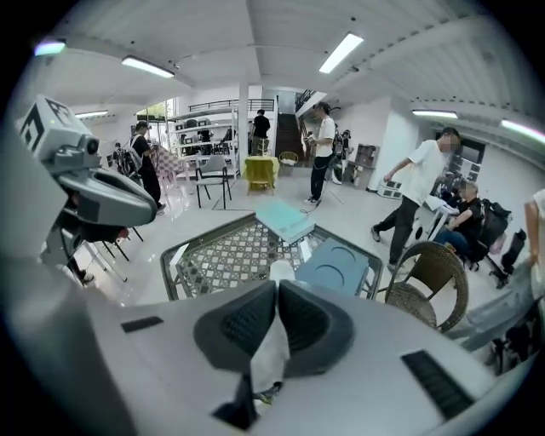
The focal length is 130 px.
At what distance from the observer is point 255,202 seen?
7.259 ft

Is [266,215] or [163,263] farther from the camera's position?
[266,215]

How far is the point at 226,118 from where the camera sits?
116.80 inches

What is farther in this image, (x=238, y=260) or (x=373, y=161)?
(x=373, y=161)

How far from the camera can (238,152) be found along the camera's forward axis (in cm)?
341.2

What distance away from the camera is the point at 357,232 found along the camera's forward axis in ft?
5.421

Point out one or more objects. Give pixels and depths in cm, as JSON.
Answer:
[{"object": "blue-grey tray", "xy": [337, 266], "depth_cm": 32.0}, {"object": "flat pale-teal box", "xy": [286, 219], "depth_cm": 56.4}]

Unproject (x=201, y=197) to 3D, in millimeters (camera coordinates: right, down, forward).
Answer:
(-1519, -404, 2338)

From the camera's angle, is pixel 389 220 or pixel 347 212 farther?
pixel 347 212

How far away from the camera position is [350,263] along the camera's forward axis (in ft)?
1.081

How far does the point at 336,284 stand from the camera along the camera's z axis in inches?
10.86

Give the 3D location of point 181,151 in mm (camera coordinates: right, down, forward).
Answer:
(-2990, -2072, 3222)

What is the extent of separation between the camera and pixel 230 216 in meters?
1.814

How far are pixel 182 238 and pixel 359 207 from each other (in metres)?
3.017

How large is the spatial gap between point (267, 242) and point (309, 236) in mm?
182

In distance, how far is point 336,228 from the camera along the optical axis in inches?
67.23

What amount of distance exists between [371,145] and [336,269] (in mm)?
4172

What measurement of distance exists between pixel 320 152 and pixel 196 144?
9.984 feet
